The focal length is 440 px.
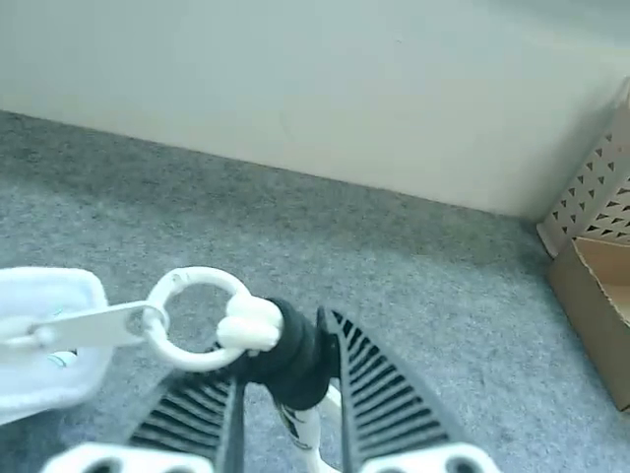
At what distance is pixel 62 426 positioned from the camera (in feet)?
0.866

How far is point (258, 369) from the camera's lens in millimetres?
102

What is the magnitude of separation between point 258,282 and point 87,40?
0.304 meters

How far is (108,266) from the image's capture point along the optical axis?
358 mm

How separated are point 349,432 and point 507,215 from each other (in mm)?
551

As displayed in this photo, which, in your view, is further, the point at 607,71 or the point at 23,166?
the point at 607,71

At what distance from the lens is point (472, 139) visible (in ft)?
1.743

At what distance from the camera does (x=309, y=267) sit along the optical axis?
16.36 inches

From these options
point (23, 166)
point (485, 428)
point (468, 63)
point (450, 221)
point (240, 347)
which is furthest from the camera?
point (450, 221)

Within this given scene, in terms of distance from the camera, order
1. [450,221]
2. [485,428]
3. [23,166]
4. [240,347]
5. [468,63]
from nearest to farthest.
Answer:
[240,347] < [485,428] < [23,166] < [468,63] < [450,221]

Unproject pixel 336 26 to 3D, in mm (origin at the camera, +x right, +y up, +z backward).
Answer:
(10, 211, -445)

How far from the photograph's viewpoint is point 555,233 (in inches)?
22.00

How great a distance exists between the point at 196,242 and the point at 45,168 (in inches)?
6.67

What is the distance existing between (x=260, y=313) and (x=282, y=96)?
0.424 metres

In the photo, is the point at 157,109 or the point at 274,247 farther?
the point at 157,109

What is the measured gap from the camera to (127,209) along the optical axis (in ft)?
1.353

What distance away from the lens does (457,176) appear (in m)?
0.565

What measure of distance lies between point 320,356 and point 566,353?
387 millimetres

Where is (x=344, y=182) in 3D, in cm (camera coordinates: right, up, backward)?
(2.1, 6.6, -54.0)

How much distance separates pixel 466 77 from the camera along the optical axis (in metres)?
0.482

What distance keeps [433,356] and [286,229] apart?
0.607 feet

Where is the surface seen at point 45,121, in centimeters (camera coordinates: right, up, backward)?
(-30.6, 12.6, -48.5)
